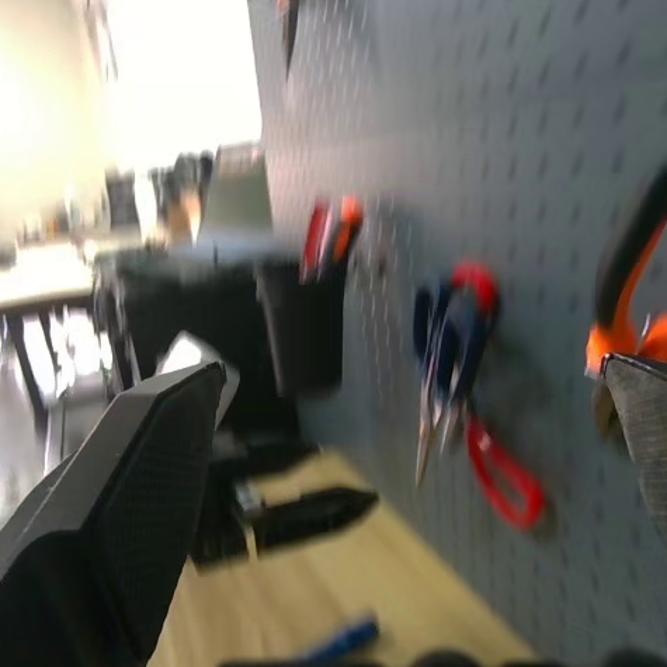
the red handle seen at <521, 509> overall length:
7.0 centimetres.
